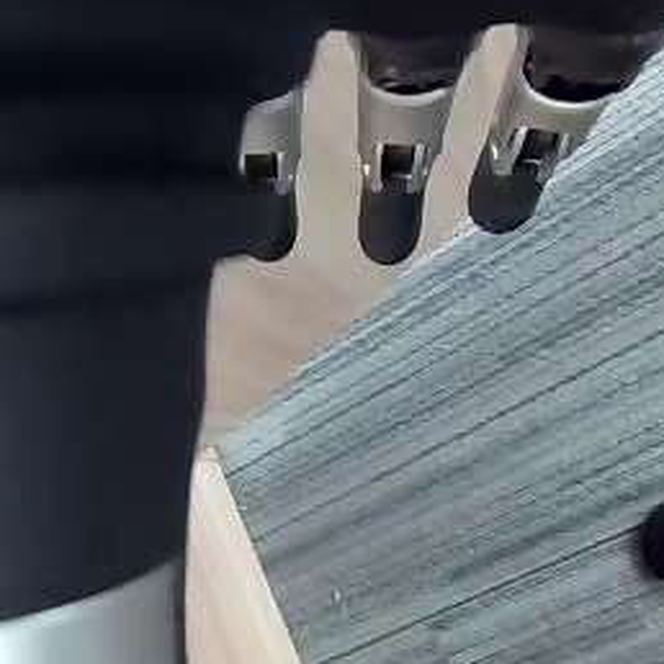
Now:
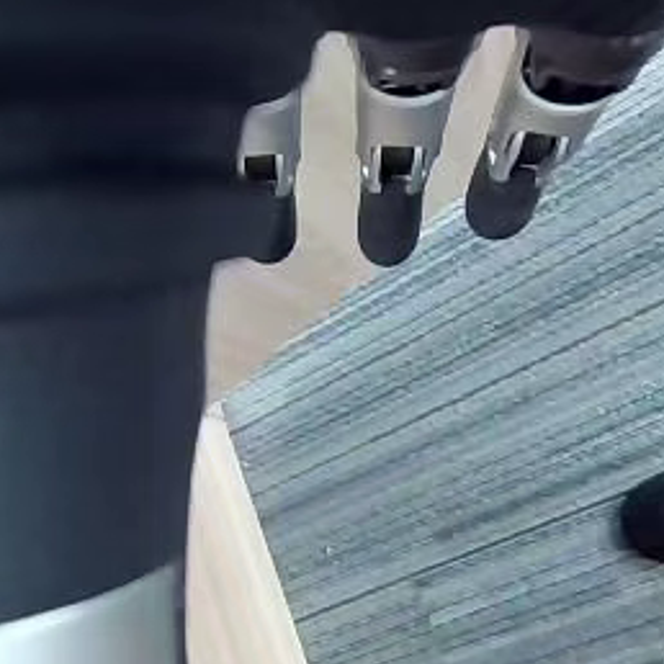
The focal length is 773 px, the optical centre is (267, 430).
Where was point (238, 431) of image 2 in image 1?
[234, 472]
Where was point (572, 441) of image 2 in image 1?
[586, 473]
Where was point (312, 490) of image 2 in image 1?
[316, 532]
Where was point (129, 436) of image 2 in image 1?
on the gripper
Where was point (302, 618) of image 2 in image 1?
out of view
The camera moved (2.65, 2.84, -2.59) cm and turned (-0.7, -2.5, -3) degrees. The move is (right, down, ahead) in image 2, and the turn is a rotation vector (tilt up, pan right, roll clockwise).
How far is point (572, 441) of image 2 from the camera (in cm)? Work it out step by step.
Same point in image 1: (586, 473)
Lens distortion: small
With the camera's turn undone = (586, 473) rotated by (0.7, 2.5, 3) degrees = (623, 482)
Disparity in x = 623 - 572 = 51 px
Pixels from centre = 623 - 267 = 356 px
Depth = (focal length * move right - pixels from centre * move ahead) / disparity = (773 * 2.65 - 356 * (-2.59)) / 51 = (2048.45 - (-922.04)) / 51 = 2970.49 / 51 = 58.2 cm
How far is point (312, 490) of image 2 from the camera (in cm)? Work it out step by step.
Same point in image 1: (316, 532)
Lens distortion: small
With the camera's turn undone = (316, 532) rotated by (0.7, 2.5, 3) degrees = (345, 526)
Disparity in y = 526 - 490 = 36 px
Pixels from centre = 526 - 430 = 96 px
Depth = (focal length * move down - pixels from centre * move ahead) / disparity = (773 * 2.84 - 96 * (-2.59)) / 36 = (2195.32 - (-248.64)) / 36 = 2443.96 / 36 = 67.9 cm
